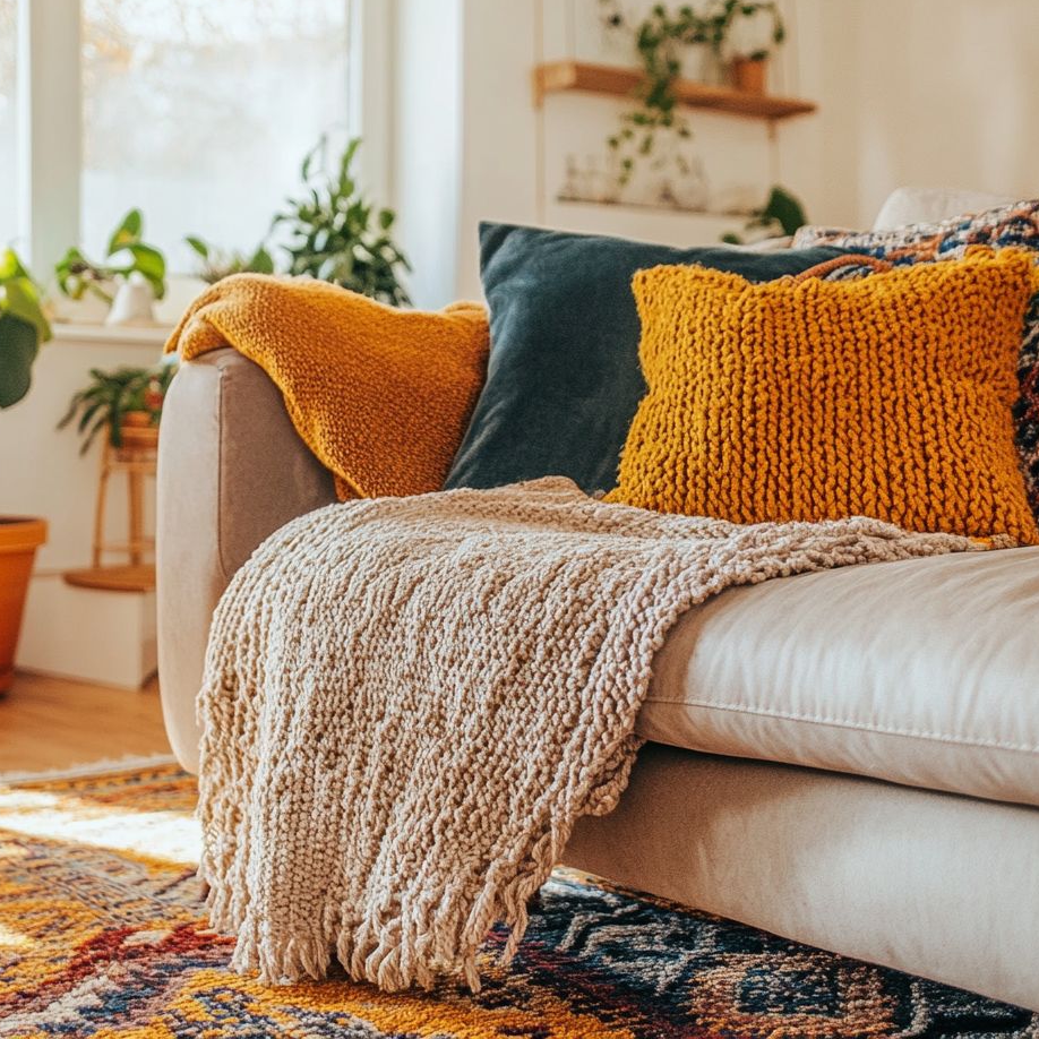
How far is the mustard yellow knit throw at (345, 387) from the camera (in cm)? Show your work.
Opposite edges: (165, 351), (478, 397)
Real span ≈ 35.5 cm
Apparent span = √((478 - 165)² + (397 - 351)²) = 316 px
Focal length ≈ 1470 px
Distance = focal length · real span / apparent span = 1470 · 35.5 / 316 = 165.1 cm
